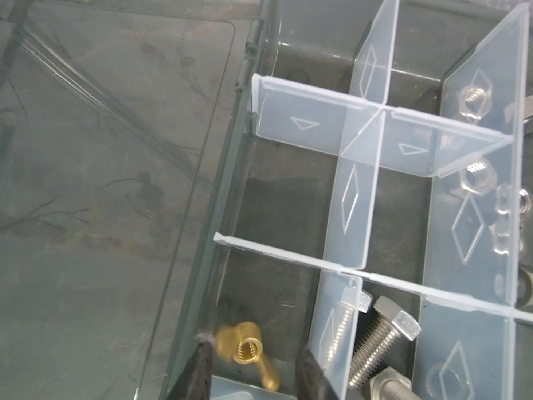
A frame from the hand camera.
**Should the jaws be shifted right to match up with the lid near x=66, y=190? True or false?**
False

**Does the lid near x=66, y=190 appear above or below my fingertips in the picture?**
In the picture, the lid near x=66, y=190 is above the fingertips.

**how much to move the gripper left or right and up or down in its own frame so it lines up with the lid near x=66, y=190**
Shift 12.0 centimeters to the left and 3.0 centimeters up.

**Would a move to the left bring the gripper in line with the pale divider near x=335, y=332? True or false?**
False

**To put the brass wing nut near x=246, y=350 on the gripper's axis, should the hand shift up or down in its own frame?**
Move down.

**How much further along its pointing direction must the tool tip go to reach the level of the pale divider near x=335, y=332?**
The pale divider near x=335, y=332 is 1.4 centimeters ahead.

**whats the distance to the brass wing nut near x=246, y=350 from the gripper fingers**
It measures 4.6 centimeters.

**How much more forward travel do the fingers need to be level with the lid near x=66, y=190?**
Approximately 8.6 centimeters.

